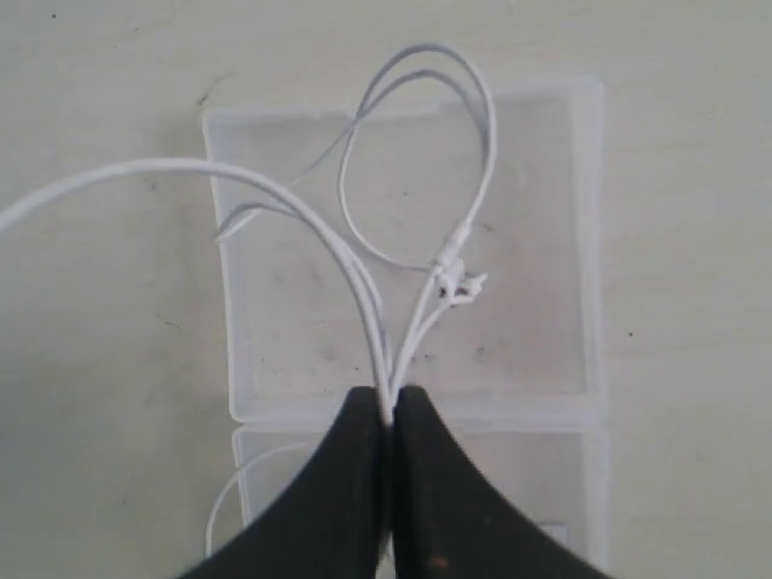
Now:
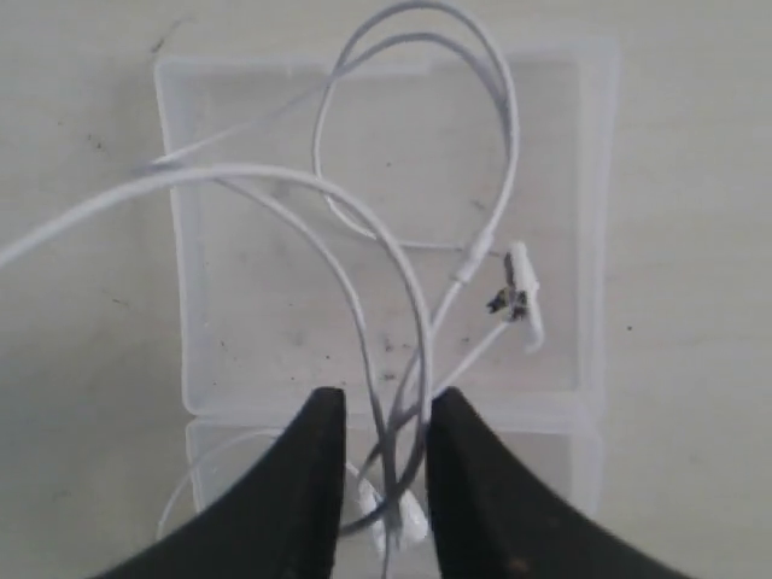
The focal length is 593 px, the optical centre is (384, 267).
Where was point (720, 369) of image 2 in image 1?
[716, 369]
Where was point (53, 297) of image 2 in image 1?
[113, 321]
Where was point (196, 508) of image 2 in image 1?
[241, 510]
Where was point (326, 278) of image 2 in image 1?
[353, 296]
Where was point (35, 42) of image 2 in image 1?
[97, 100]
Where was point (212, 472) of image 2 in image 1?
[255, 476]
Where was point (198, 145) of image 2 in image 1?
[239, 183]
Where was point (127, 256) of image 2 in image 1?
[178, 283]
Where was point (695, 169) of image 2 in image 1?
[681, 188]
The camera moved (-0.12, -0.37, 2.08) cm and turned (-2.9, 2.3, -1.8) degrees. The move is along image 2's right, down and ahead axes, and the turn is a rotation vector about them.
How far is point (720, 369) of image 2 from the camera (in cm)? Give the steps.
In image 1: (716, 369)
Lens distortion: small
Without the rotation = (716, 369) rotated by (2.9, -2.3, 1.8) degrees = (680, 346)
Shift in x = 680 - 720 = -40 px
Pixels from centre = 680 - 384 = 296 px
Depth = (focal length * move right - pixels from centre * move ahead) / shift = (593 * (-0.12) - 296 * 2.08) / (-40) = (-71.16 - 615.68) / (-40) = -686.84 / (-40) = 17.2 cm
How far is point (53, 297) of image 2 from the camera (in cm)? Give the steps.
In image 1: (113, 321)
Lens distortion: small
Without the rotation = (113, 321) rotated by (2.9, -2.3, 1.8) degrees = (83, 283)
Shift in x = 83 - 53 = 30 px
Pixels from centre = 83 - 384 = -301 px
Depth = (focal length * move right - pixels from centre * move ahead) / shift = (593 * (-0.12) - (-301) * 2.08) / 30 = (-71.16 - (-626.08)) / 30 = 554.92 / 30 = 18.5 cm
